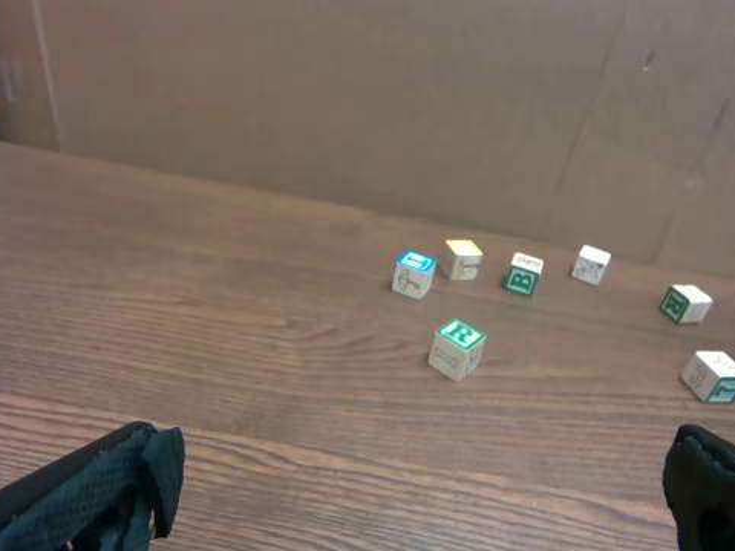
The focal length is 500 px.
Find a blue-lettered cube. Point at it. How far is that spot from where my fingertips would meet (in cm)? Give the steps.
Where the fingertips would meet: pixel (399, 453), depth ≈ 9.5 cm
Blue-lettered cube: pixel (414, 265), depth ≈ 45.0 cm
Forward = object depth - fingertip depth = 45.0 - 9.5 = 35.5 cm
Right of the fingertips ≈ 1.0 cm
Down from the fingertips ≈ -4.5 cm
Total distance = sqrt(forward^2 + right^2 + down^2) = sqrt(35.5^2 + 1.0^2 + (-4.5)^2) = 35.8 cm
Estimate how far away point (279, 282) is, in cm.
44.5
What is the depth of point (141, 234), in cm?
47.4
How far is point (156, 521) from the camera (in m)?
0.092
